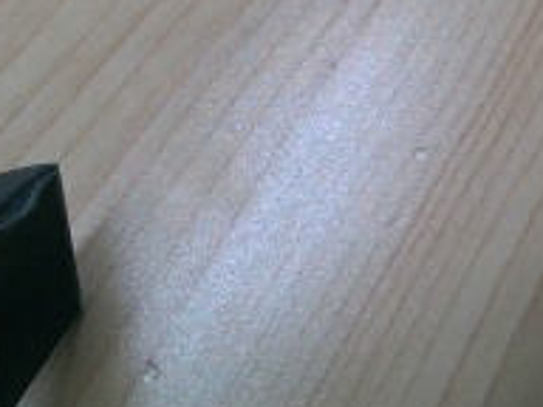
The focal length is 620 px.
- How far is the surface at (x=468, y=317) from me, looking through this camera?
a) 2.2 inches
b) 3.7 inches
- b
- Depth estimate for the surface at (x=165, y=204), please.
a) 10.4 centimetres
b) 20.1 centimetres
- a
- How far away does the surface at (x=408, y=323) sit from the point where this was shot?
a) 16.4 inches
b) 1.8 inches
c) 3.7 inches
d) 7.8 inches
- c
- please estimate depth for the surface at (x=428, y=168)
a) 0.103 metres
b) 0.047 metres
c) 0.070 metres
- a
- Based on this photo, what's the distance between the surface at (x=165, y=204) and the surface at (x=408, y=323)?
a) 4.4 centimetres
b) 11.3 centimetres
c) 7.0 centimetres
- a
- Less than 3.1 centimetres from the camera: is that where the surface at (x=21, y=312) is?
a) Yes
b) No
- b
